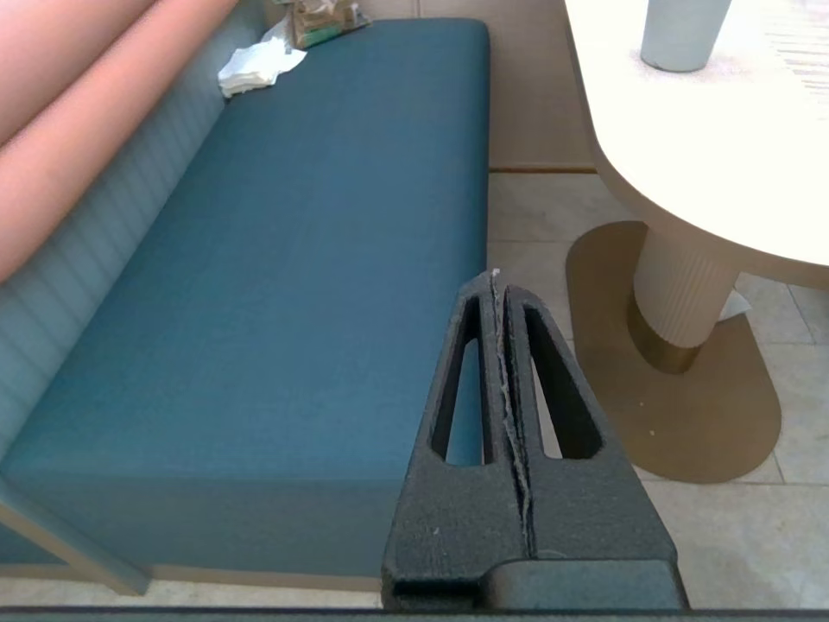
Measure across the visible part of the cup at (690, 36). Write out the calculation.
Physical size: about 6.0 cm
Edge pixels: (644, 36), (718, 36)
Size in pixels = 718 - 644 = 74 px
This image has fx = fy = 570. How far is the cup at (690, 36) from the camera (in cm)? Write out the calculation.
Distance from the camera = focal length * physical size / size in pixels = 570 * 6.0 / 74 = 46.2 cm
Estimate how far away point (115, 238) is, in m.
0.740
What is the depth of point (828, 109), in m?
0.442
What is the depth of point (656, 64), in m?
0.495
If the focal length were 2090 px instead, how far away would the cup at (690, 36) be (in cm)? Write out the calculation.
Distance from the camera = focal length * physical size / size in pixels = 2090 * 6.0 / 74 = 169.5 cm
